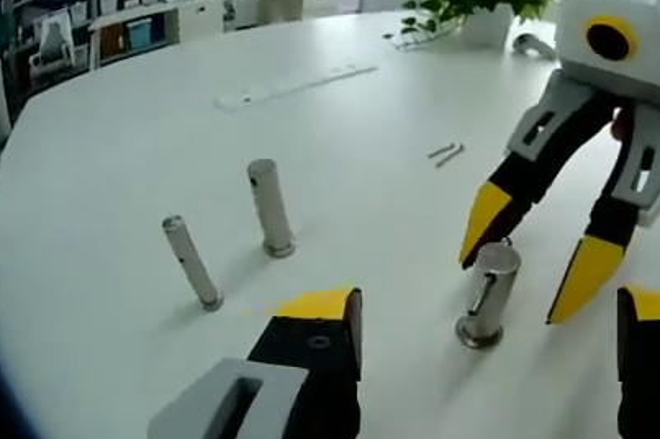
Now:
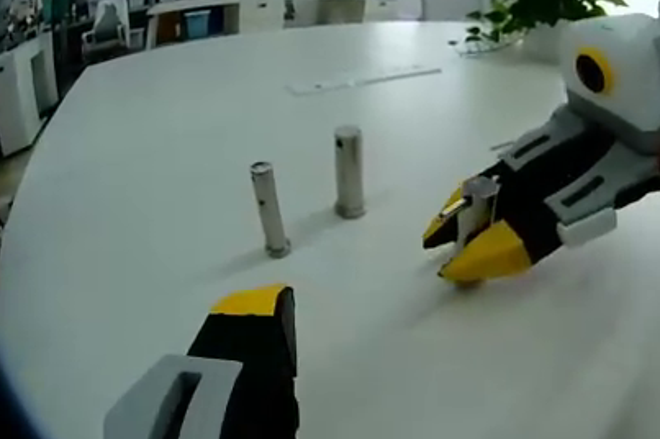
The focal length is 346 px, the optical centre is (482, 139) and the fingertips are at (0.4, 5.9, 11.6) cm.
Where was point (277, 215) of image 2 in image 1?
[201, 267]
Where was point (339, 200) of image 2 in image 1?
[266, 239]
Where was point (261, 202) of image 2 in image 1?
[181, 259]
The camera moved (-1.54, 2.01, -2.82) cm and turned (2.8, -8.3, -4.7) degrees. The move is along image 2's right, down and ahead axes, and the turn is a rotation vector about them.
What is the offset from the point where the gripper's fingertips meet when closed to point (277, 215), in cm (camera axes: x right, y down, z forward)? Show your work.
In image 1: (201, 267)
Lens distortion: too large to triangulate
Estimated depth ≈ 18.0 cm
Right of the camera ≈ -12.4 cm
Down from the camera ≈ 4.6 cm
Offset = (right, down, depth) − fingertips = (-12.4, 4.6, 18.0) − (0.4, 5.9, 11.6) = (-12.8, -1.3, 6.4) cm
Would closing now pinch that exact spot? no
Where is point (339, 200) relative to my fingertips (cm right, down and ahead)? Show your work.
In image 1: (266, 239)
Lens distortion: too large to triangulate
Estimated depth ≈ 23.5 cm
Right of the camera ≈ -10.4 cm
Down from the camera ≈ 4.5 cm
Offset = (right, down, depth) − fingertips = (-10.4, 4.5, 23.5) − (0.4, 5.9, 11.6) = (-10.8, -1.4, 11.9) cm
Would closing now pinch that exact spot? no
